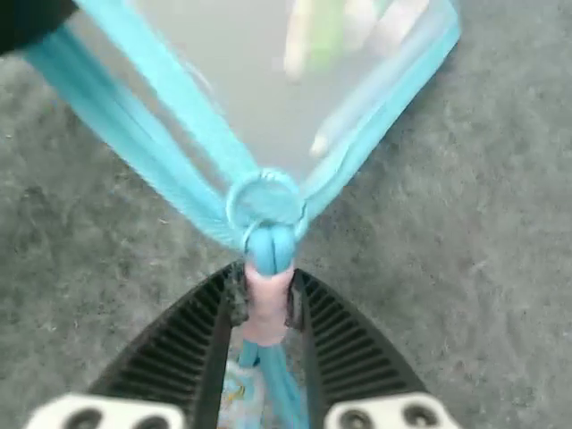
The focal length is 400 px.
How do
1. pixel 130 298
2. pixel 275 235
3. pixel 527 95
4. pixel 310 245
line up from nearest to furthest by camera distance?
pixel 275 235
pixel 130 298
pixel 310 245
pixel 527 95

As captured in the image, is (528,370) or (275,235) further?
(528,370)

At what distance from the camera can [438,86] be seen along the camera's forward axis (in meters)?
0.253

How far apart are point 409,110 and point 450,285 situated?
10.7 cm

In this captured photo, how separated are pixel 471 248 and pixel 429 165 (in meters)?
0.055

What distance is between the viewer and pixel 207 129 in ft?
0.406

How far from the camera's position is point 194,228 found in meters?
0.207

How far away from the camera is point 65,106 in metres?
0.201

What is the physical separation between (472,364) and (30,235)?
0.782 ft

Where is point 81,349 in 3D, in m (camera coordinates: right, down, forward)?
(-0.099, 0.062, 0.188)

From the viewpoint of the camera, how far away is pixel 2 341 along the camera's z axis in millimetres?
182

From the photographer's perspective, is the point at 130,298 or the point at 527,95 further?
the point at 527,95

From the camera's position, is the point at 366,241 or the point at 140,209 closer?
the point at 140,209

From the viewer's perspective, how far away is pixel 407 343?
0.727 feet

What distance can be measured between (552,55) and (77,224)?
320 millimetres

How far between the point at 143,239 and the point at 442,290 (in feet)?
0.542

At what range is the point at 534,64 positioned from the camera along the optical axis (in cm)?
27.7

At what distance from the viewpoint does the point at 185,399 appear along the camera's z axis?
0.266 feet

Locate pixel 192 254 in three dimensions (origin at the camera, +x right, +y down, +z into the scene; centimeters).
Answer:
(-5.2, 2.0, 20.5)

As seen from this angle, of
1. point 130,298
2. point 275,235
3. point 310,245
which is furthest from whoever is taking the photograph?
point 310,245

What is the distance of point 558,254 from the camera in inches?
9.92

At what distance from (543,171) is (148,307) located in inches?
9.94

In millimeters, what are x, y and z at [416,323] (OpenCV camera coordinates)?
(68, 61, 224)
